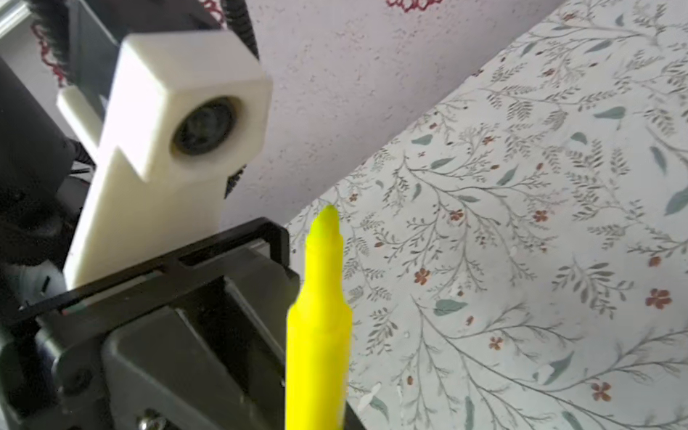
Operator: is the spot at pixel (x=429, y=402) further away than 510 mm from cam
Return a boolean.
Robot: False
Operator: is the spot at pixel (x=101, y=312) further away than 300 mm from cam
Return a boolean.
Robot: False
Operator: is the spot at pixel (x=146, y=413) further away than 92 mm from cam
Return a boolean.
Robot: True
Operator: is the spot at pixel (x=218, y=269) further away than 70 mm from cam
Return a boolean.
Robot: True
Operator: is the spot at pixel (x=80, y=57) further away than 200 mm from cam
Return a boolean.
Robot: False
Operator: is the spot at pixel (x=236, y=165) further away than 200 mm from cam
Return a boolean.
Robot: False
